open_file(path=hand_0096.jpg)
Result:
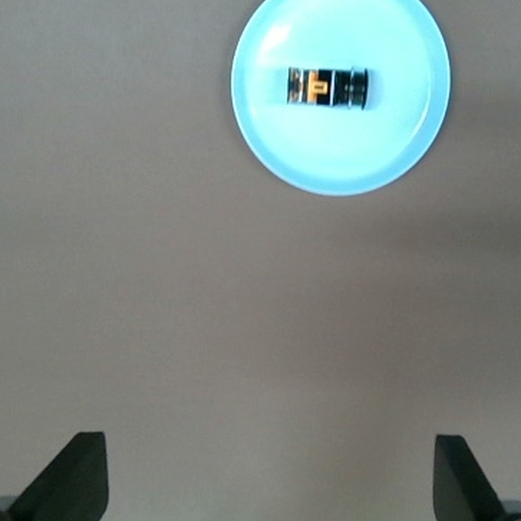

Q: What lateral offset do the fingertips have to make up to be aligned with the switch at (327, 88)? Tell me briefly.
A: Estimate: 28mm to the right.
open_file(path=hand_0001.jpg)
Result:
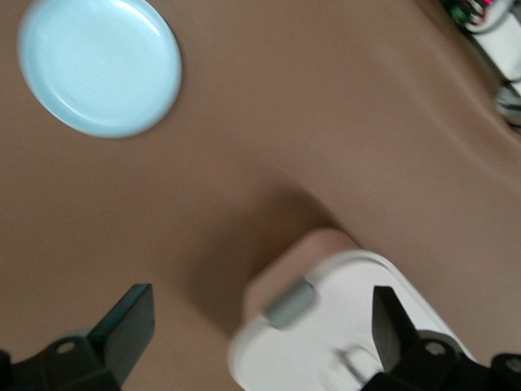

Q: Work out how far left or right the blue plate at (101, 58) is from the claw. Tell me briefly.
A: 225mm to the left, approximately.
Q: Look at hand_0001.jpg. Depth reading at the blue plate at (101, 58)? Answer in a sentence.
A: Its depth is about 471mm.
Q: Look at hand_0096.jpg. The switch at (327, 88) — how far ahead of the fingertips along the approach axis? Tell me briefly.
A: The switch at (327, 88): 308mm.
